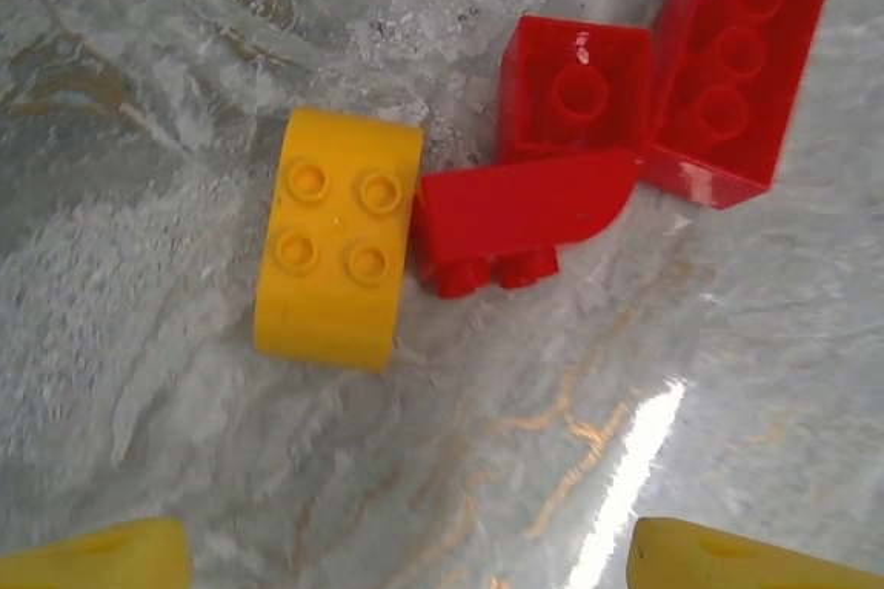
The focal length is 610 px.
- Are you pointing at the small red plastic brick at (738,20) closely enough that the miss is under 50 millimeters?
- No
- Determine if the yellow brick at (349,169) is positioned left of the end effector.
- Yes
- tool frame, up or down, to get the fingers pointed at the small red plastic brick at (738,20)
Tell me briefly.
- Shift up.
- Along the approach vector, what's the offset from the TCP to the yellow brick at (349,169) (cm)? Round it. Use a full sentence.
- The remaining forward travel before the fingers are even with the yellow brick at (349,169) is 7 centimeters.
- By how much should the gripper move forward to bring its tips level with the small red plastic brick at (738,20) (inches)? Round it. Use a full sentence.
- Measured along the approach axis, the fingertips are short of the small red plastic brick at (738,20) by 4 inches.
